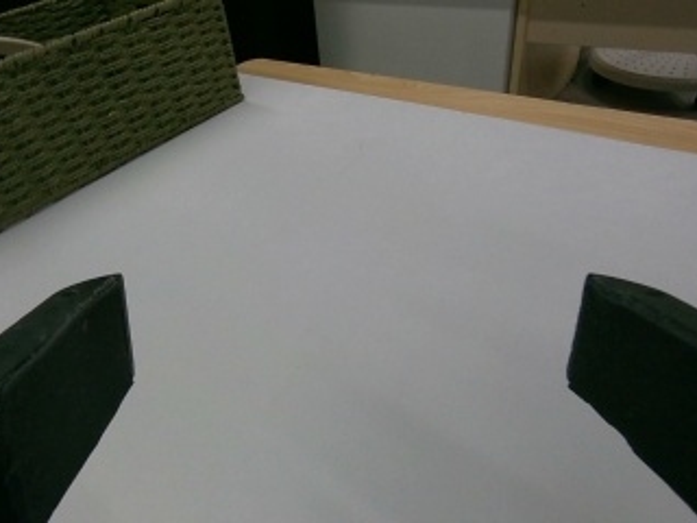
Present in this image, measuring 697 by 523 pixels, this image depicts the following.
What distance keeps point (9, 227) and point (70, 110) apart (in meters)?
0.12

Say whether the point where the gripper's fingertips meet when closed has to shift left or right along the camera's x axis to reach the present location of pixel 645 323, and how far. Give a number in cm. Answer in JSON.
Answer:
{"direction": "right", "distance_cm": 4.9}

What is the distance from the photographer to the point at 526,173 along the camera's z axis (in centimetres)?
35.9

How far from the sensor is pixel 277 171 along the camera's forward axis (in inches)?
15.91

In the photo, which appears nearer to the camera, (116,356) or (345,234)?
(116,356)

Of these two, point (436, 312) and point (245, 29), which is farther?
point (245, 29)

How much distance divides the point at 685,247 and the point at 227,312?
0.27 m

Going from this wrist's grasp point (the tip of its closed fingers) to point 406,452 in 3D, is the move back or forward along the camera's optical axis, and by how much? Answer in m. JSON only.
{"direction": "forward", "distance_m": 0.094}

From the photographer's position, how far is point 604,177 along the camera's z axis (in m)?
0.34

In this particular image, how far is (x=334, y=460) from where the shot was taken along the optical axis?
0.21 meters

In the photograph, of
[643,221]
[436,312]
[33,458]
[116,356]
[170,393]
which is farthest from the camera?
[643,221]

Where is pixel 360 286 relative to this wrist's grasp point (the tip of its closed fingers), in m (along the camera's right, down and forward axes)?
(0.008, 0.009, 0.173)

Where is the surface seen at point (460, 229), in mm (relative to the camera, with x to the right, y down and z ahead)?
(72, -21, 316)

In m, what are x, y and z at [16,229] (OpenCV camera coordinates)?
(-0.283, -0.027, 0.378)

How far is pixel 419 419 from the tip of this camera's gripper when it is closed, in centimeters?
12.8

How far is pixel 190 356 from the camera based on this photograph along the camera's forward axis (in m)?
0.26

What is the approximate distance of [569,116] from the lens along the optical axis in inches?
17.79

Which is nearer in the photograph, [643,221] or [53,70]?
[643,221]

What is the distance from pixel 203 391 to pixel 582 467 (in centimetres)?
17.3

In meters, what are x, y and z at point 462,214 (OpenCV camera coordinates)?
(0.077, -0.032, 0.330)

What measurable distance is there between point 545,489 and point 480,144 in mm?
279

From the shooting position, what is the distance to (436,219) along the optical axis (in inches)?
12.94

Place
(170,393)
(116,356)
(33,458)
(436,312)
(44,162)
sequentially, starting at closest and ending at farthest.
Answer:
1. (33,458)
2. (116,356)
3. (170,393)
4. (436,312)
5. (44,162)

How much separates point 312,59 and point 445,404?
1552mm

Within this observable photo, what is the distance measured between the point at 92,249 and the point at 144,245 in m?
0.04

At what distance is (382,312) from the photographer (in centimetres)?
26.8

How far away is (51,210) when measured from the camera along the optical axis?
39.6cm
